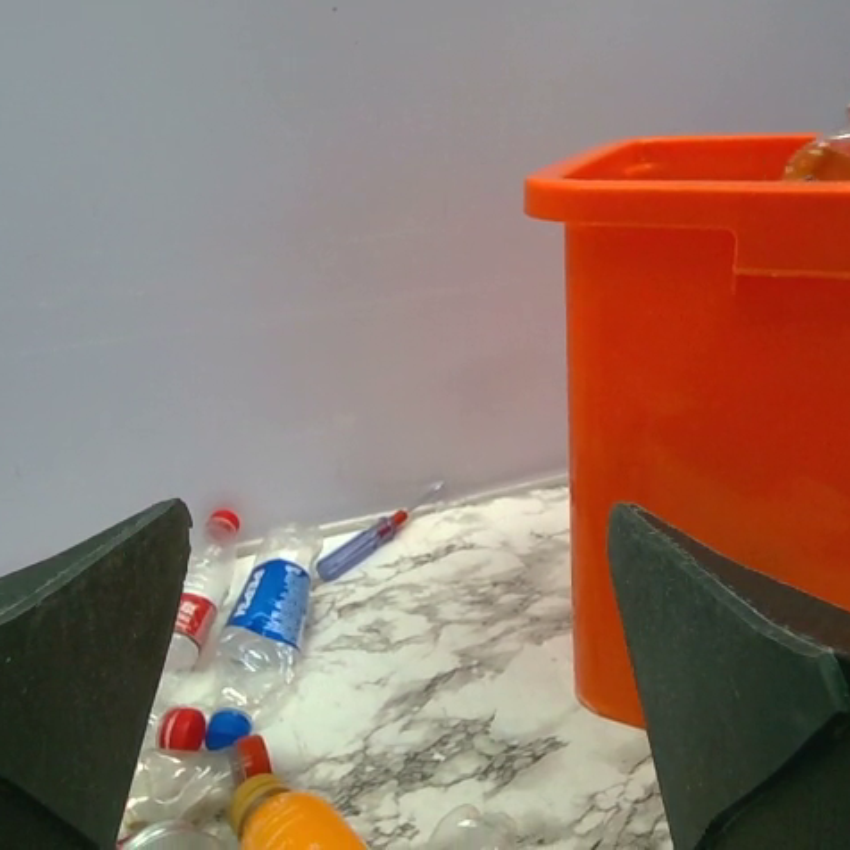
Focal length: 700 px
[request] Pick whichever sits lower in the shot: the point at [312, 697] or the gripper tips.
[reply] The point at [312, 697].
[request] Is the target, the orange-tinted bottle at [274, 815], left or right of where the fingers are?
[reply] Left.
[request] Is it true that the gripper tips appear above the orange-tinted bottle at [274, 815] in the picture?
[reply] Yes.
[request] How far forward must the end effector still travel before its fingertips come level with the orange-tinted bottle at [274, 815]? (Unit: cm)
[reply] Roughly 0.5 cm.
